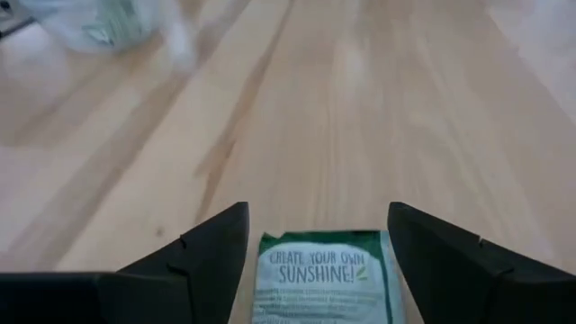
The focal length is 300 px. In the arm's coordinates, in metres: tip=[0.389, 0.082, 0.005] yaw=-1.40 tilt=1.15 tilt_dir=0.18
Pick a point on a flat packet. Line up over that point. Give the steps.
Flat packet: pixel (321, 274)
Going straight down, the gripper lands at: (316, 242)
Offset right in the image ≈ 0.002 m
Offset up in the image ≈ -0.013 m
Image right, in the arm's axes = (cos(yaw), sin(yaw)) = (cos(-1.40), sin(-1.40)) = (0.170, -0.985)
Image up, in the arm's axes = (-sin(yaw), cos(yaw)) = (0.985, 0.170)
Move = offset right * image right + offset up * image up = 0.002 * (0.170, -0.985) + (-0.013) * (0.985, 0.170) = (-0.012, -0.004) m
Goal = tip + move = (0.389, 0.082) + (-0.012, -0.004) = (0.377, 0.078) m
Length of the move = sqrt((-0.012)^2 + (-0.004)^2) = 0.013 m
Lined up before moving (within 0.02 m)? 0.013 < 0.02, so yes
